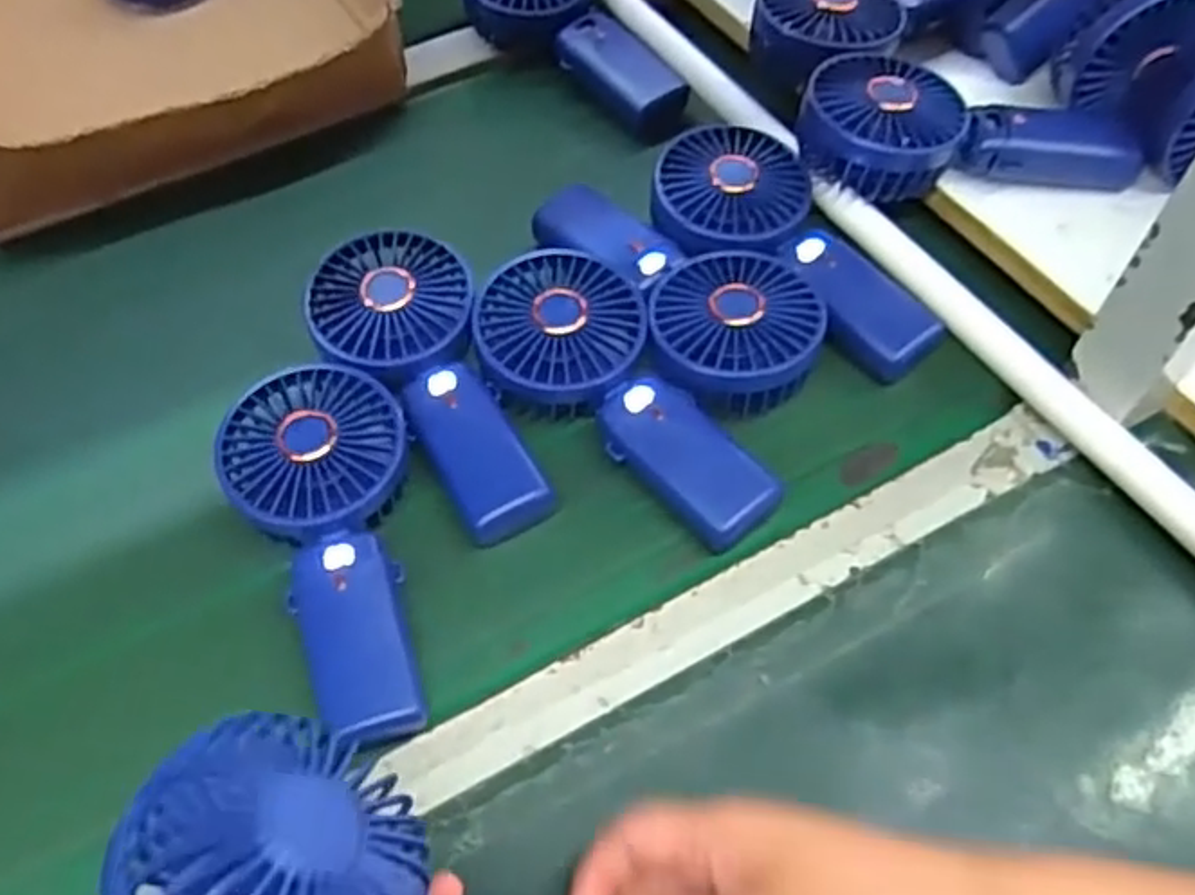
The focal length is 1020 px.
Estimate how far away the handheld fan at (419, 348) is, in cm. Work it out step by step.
Endpoints: (356, 236), (507, 539)
True span ≈ 17.3 cm
Span in pixels = √((507 - 356)² + (539 - 236)²) = 339 px
Depth = focal length · true span / span in pixels = 1020 · 17.3 / 339 = 52.1 cm
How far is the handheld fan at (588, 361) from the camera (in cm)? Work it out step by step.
Endpoints: (489, 279), (780, 496)
True span ≈ 18.1 cm
Span in pixels = √((780 - 489)² + (496 - 279)²) = 363 px
Depth = focal length · true span / span in pixels = 1020 · 18.1 / 363 = 50.9 cm
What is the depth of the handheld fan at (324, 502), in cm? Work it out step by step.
Endpoints: (322, 362), (348, 743)
True span ≈ 17.6 cm
Span in pixels = √((348 - 322)² + (743 - 362)²) = 382 px
Depth = focal length · true span / span in pixels = 1020 · 17.6 / 382 = 47.0 cm
